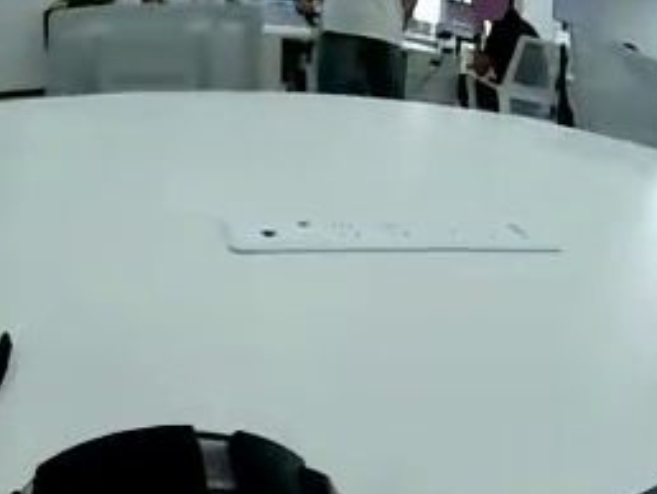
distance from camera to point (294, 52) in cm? 334.8 centimetres
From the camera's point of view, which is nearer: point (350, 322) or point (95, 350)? Point (95, 350)
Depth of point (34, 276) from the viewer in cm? 29.4 centimetres
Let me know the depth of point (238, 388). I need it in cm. 23.5 centimetres
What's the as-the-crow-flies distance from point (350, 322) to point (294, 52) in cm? 332.2 centimetres
